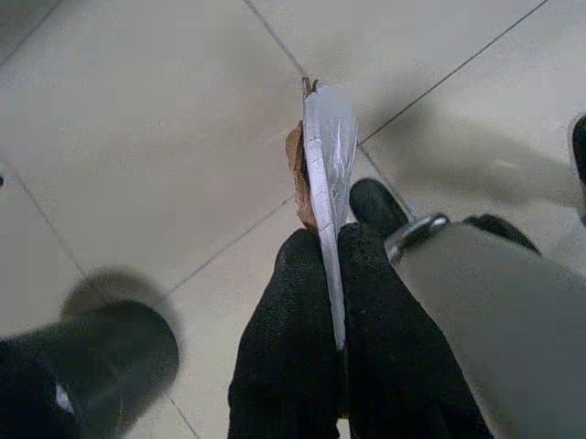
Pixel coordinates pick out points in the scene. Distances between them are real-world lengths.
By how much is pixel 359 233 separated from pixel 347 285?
0.054ft

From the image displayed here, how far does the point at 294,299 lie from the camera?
0.220 feet

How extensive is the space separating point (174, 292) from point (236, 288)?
11.9 centimetres

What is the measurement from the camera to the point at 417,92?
576 millimetres

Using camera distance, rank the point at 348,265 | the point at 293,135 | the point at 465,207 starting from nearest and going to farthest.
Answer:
the point at 348,265 → the point at 293,135 → the point at 465,207

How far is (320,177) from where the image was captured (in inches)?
3.24

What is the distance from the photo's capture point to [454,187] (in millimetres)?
581

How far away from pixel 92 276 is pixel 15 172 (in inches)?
10.13

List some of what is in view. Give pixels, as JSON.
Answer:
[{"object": "flat silver wrapper", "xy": [327, 174]}]

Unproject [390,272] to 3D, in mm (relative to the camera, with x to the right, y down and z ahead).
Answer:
(18, 10, 72)

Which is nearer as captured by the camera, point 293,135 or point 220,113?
point 293,135

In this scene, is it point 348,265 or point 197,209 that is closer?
point 348,265

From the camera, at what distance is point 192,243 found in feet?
2.211

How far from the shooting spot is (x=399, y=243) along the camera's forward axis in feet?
0.877

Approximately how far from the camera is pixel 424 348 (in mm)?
59

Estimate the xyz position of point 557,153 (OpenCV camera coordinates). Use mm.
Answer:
(392, -100, 551)

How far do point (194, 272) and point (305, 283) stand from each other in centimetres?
64.1

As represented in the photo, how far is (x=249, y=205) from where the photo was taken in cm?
65.4
